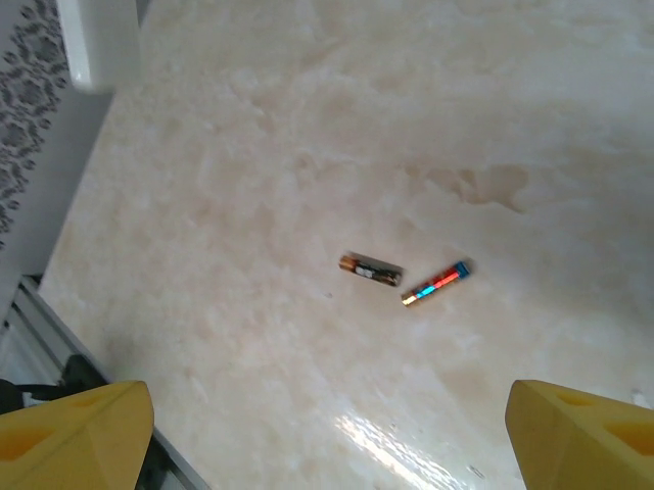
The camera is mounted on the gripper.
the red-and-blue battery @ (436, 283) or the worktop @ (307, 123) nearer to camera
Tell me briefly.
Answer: The red-and-blue battery, I think.
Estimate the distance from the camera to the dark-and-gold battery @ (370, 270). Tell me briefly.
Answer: That's 258mm.
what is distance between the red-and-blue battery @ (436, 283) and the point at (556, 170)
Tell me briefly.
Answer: Close to 90mm.
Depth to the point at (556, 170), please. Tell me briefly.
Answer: It's 219mm away.
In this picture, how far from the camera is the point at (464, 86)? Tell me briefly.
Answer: It's roughly 259mm from the lens.
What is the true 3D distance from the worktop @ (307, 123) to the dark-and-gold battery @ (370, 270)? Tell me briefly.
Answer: Best guess: 143mm.
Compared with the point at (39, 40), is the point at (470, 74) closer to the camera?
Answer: Yes
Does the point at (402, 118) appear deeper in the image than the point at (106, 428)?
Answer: Yes
